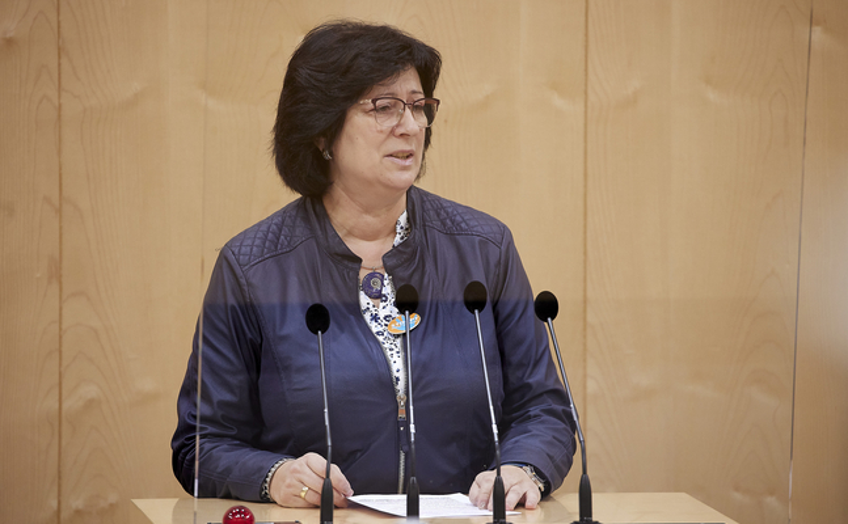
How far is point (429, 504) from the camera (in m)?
6.499
